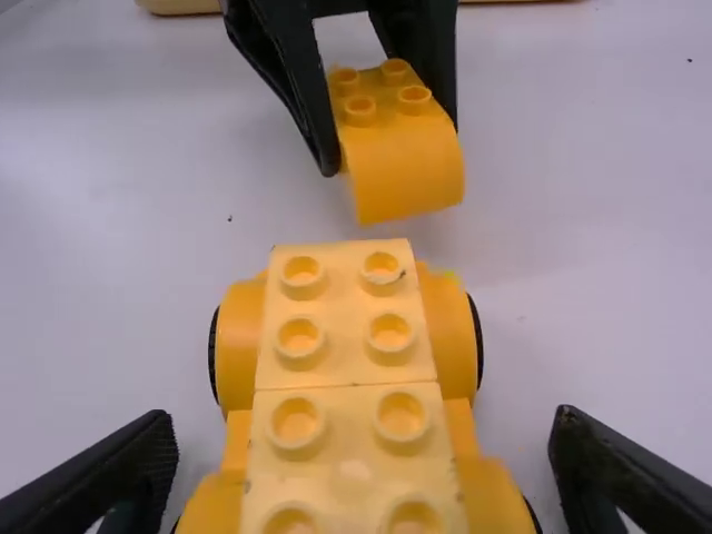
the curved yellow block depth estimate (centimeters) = 11.9
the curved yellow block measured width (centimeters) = 3.3
